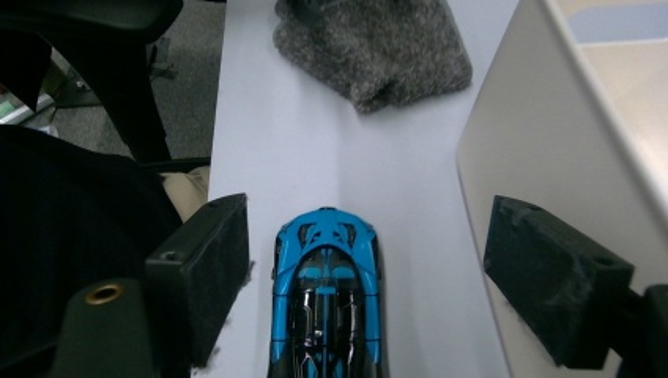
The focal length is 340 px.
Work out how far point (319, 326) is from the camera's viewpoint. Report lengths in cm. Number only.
18.3
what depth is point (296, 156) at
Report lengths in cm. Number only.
27.9
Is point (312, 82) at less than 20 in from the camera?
Yes.
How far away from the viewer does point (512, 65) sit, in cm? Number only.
16.7
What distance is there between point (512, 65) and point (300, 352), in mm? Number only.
182
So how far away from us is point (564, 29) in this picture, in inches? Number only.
4.9
